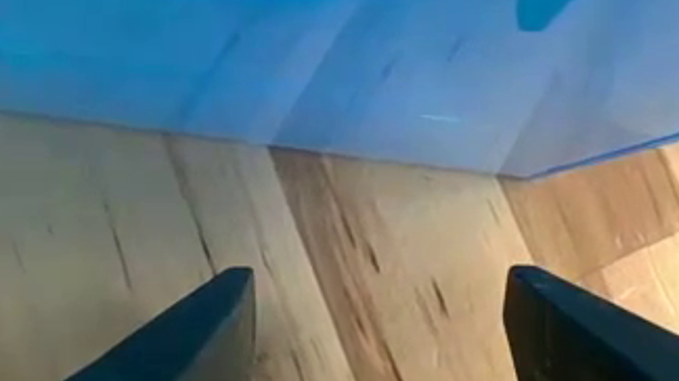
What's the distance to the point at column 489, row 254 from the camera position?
13.5 cm
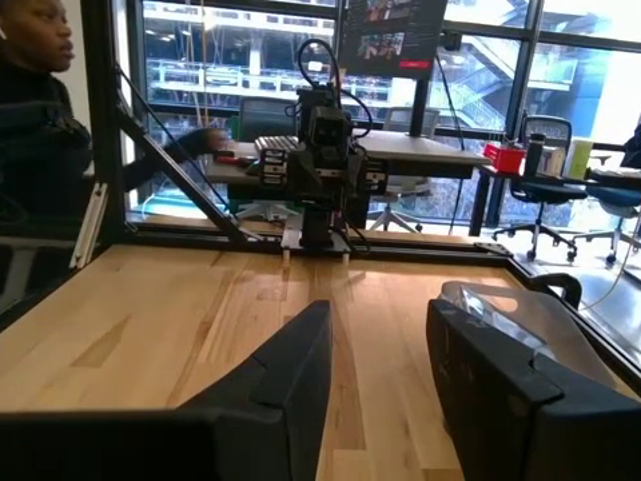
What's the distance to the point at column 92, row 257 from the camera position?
72.3 cm
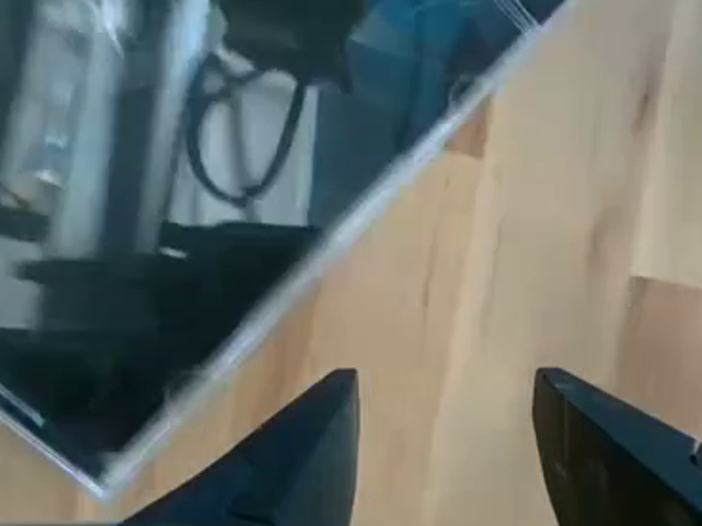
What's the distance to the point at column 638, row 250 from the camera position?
14.8 cm
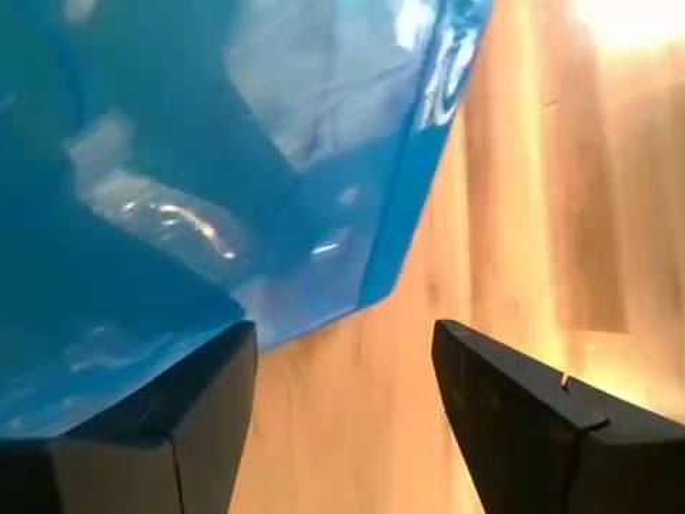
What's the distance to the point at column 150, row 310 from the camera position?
11.7 cm
